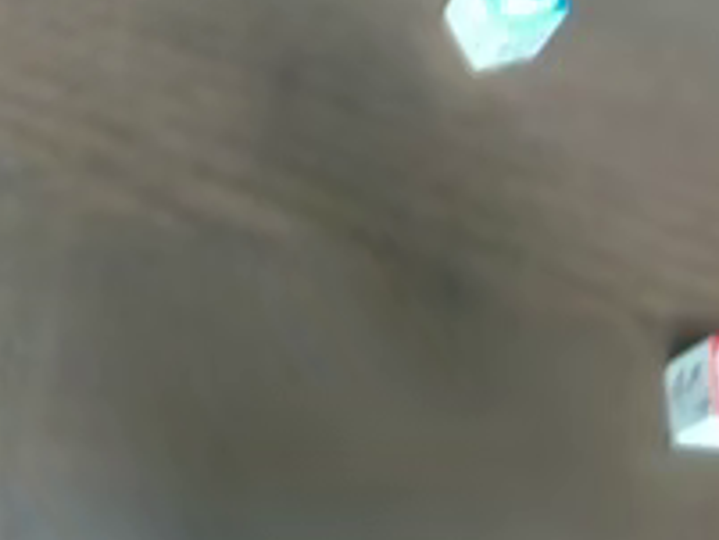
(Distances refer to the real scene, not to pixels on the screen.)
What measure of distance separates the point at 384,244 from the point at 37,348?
128mm

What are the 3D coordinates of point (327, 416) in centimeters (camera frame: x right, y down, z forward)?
(-1.2, 4.9, 38.9)

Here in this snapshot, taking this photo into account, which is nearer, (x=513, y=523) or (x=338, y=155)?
(x=513, y=523)

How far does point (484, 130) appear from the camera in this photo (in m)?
0.45

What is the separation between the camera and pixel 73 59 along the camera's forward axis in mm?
414

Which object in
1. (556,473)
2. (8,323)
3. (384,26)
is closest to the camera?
(8,323)

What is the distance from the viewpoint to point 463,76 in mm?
457

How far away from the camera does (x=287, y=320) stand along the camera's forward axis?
398mm

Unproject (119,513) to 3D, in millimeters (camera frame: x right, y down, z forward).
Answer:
(-76, 77, 358)

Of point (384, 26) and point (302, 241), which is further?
point (384, 26)

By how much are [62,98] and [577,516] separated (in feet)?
0.76

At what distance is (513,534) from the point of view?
1.284 ft

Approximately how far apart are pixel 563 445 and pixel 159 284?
15.0 cm

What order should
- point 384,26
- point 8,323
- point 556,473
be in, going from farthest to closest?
1. point 384,26
2. point 556,473
3. point 8,323

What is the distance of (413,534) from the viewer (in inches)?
15.02

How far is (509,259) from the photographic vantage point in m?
0.43

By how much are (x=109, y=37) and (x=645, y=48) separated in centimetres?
21.6

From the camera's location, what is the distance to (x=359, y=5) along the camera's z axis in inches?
17.99

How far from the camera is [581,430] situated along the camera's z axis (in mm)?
413

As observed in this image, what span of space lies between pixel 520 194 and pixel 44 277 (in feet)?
0.58

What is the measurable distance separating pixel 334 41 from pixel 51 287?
14.7 centimetres

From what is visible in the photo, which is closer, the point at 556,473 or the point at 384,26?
the point at 556,473

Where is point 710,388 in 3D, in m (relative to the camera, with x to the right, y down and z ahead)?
(0.117, 0.040, 0.401)
